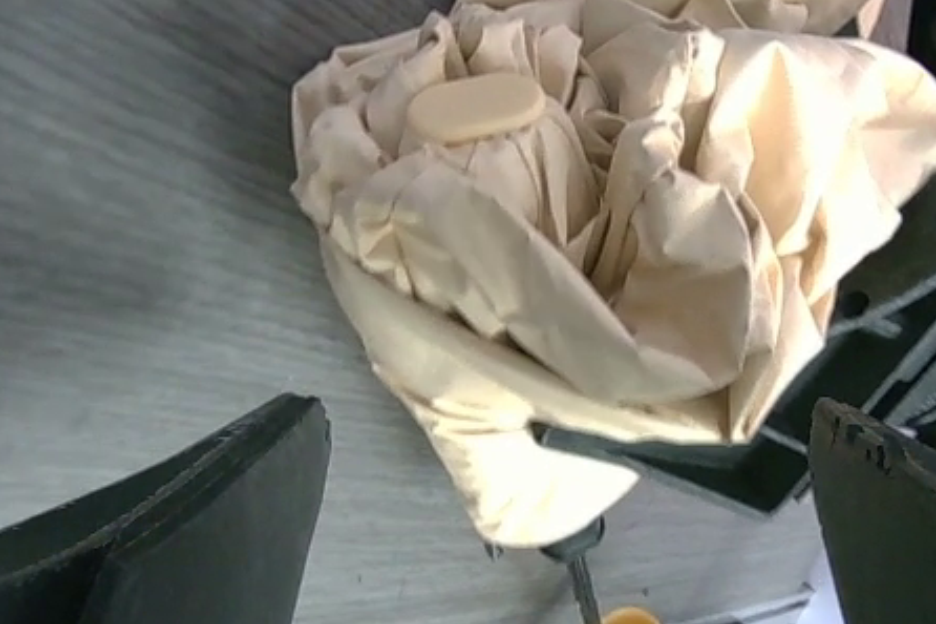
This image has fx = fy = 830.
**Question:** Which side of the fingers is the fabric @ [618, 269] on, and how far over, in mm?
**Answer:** 9 millimetres to the right.

